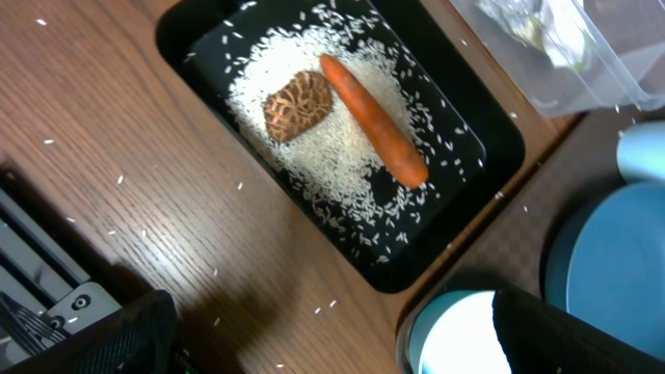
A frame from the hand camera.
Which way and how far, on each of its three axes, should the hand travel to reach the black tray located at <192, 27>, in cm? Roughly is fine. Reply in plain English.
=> Head 11 centimeters left, 7 centimeters up and 22 centimeters forward.
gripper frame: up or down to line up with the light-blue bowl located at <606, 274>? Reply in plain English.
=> For pointing at the light-blue bowl located at <606, 274>, the required vertical shift in the end effector's frame is down.
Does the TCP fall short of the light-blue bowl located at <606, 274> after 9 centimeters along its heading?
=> yes
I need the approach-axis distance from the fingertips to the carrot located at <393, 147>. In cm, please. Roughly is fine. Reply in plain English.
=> About 19 centimeters, forward only.
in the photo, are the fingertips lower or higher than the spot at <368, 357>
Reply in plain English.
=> The fingertips are higher in the photo.
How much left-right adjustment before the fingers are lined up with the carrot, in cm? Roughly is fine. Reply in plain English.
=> Around 5 centimeters right.
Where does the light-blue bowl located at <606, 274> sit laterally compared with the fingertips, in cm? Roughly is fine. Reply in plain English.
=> My estimate is 29 centimeters right.
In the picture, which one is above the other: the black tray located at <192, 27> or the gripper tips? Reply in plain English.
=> In the picture, the black tray located at <192, 27> is above the gripper tips.
